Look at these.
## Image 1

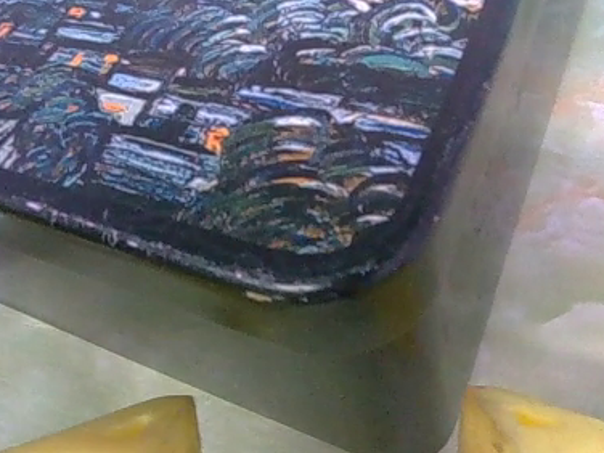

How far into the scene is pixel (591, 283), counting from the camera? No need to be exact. Approximately 0.14 m.
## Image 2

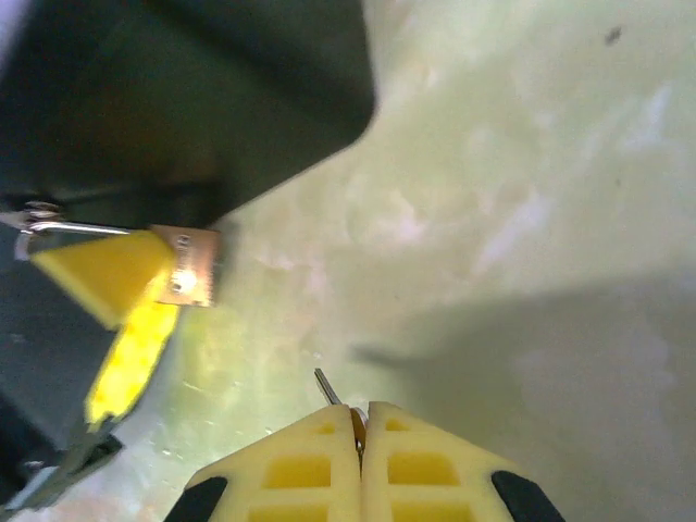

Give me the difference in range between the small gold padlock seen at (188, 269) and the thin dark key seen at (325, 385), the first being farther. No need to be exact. Approximately 0.03 m.
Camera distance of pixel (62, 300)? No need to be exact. Approximately 0.13 m.
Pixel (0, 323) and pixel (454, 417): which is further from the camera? Pixel (0, 323).
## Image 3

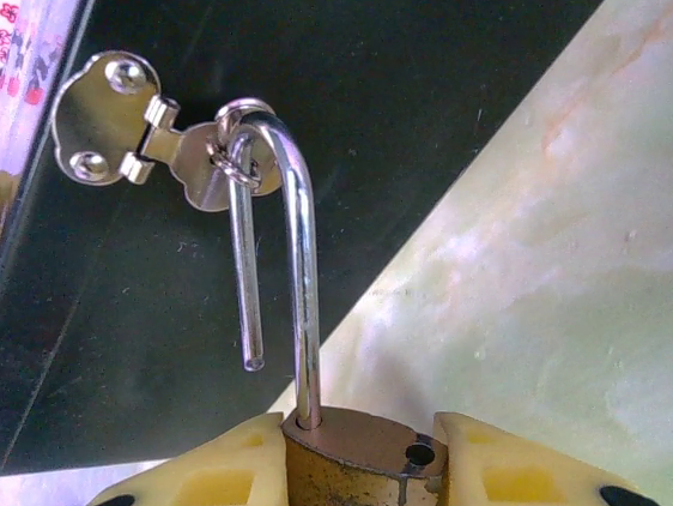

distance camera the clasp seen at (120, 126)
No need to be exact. Approximately 0.08 m.
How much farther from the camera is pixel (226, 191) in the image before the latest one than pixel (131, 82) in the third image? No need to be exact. 0.08 m.
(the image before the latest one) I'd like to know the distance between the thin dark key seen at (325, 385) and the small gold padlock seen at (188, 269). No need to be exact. Approximately 0.07 m.
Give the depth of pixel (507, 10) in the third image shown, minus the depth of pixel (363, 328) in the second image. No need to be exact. -0.03 m.
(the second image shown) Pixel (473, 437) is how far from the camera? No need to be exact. Approximately 0.10 m.
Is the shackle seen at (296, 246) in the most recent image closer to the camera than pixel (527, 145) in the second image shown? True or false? True.
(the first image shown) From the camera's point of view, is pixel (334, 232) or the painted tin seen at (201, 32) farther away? The painted tin seen at (201, 32).
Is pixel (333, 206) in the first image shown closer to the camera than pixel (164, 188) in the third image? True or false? True.
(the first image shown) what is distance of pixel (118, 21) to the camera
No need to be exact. Approximately 0.09 m.
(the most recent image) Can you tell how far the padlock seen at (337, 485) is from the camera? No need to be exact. Approximately 0.08 m.
